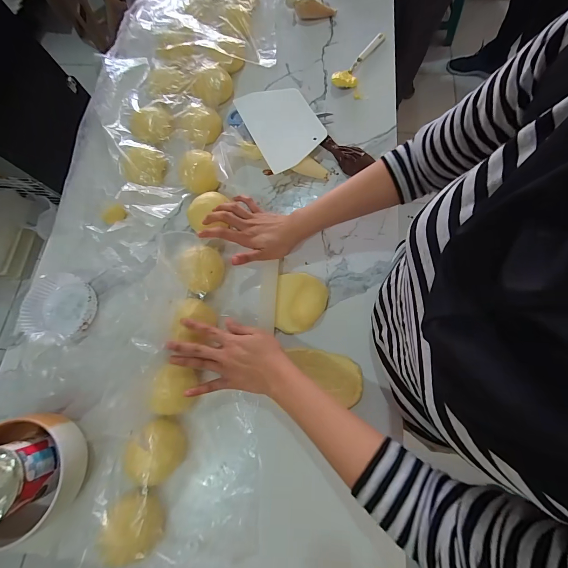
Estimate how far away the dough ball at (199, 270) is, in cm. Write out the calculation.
Endpoints: (202, 245), (202, 295)
Real size: about 7.6 cm
Size in pixels = 295 - 245 = 50 px
Focal length: about 300 px
Depth = focal length * real size / size in pixels = 300 * 7.6 / 50 = 45.6 cm
